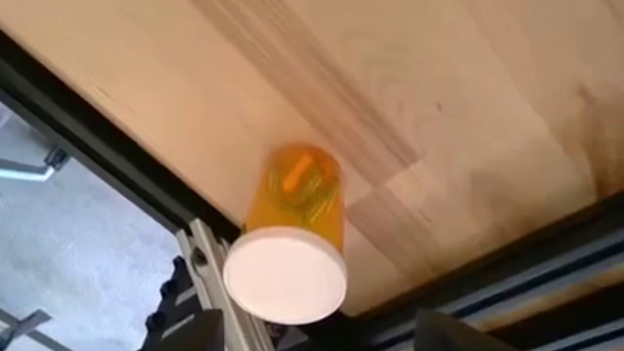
what's the side-to-side gap from the fingers to the orange bottle
Use mm. A rough figure will do. Use signs: + is left.
+9
How much reach is still needed along the approach axis to get level with the orange bottle (mm)? A rough figure will do.
60
